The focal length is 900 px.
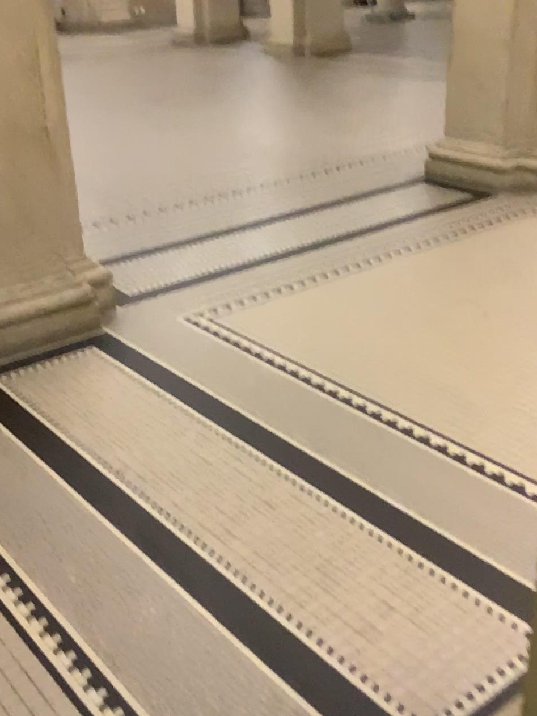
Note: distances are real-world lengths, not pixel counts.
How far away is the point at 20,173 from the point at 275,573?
85.1 inches

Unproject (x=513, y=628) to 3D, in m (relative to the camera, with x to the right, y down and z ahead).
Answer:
(0.63, 0.70, 2.34)

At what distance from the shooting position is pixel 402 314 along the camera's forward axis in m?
4.21

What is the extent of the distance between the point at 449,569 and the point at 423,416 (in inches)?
34.8

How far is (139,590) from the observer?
2512 millimetres

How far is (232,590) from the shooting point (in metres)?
2.50

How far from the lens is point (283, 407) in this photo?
344 centimetres

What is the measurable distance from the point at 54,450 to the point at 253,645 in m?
1.21

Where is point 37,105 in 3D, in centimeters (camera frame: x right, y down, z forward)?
(-98, -107, 379)

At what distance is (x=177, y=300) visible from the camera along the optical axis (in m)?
4.44

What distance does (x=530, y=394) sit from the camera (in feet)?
11.4

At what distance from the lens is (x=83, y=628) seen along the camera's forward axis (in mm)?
2377

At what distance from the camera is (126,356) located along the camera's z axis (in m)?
3.89

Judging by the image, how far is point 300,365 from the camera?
3.76 metres

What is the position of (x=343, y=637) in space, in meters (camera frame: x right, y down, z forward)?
(0.19, 0.71, 2.31)
